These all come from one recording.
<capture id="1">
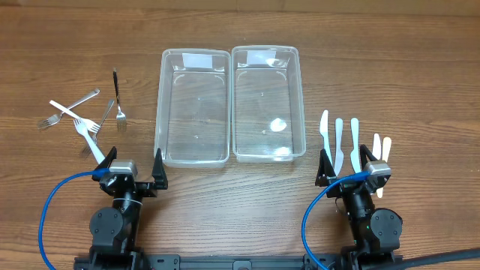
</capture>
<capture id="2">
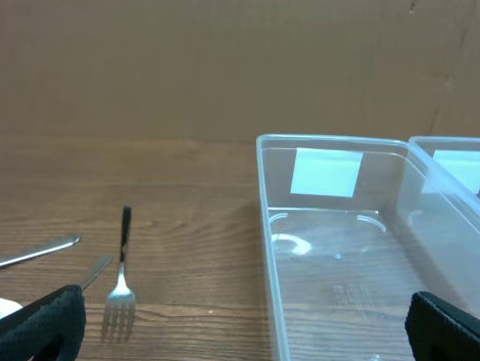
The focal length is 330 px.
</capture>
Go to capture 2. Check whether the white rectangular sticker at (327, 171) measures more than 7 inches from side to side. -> no
